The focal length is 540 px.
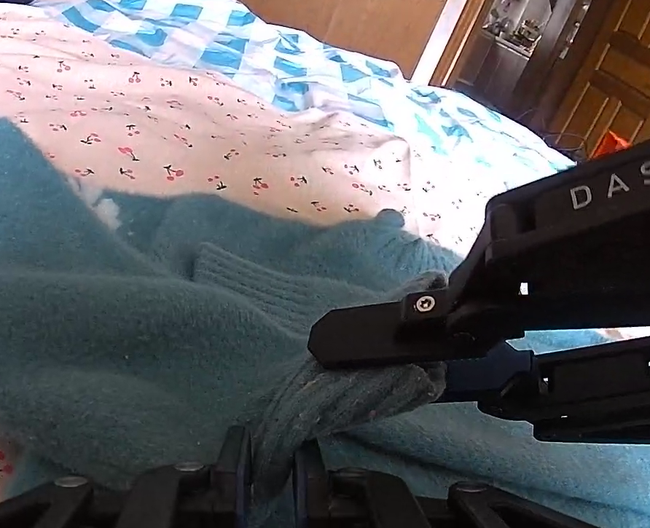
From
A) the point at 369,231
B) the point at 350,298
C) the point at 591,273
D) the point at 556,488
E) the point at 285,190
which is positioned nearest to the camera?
the point at 591,273

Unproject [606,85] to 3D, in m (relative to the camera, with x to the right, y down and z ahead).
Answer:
(1.558, -1.007, 2.600)

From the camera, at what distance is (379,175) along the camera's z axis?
498 millimetres

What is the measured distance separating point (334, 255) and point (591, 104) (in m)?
2.934

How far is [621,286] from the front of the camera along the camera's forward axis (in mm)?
100

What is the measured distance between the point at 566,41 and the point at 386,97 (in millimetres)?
3490

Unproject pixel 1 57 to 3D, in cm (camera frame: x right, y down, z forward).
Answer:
(-29.8, -20.4, 42.2)

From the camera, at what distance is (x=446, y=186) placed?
52.9cm

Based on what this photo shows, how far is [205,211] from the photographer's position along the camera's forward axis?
31.1cm

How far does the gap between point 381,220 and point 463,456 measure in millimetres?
193

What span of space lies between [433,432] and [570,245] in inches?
5.97

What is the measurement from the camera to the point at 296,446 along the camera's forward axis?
0.122 metres

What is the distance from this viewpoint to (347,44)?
2.188 meters

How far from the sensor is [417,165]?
1.748 ft

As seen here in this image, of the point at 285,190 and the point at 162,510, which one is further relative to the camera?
the point at 285,190

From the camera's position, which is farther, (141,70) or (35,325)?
(141,70)

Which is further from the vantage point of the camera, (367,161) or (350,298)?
(367,161)

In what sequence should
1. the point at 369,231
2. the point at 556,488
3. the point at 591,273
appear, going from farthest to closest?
the point at 369,231, the point at 556,488, the point at 591,273

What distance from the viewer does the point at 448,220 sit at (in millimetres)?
500

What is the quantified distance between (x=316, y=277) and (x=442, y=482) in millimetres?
133

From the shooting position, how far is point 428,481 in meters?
0.218

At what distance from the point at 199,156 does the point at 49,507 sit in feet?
1.229

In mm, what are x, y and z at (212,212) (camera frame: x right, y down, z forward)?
(-66, -31, 314)
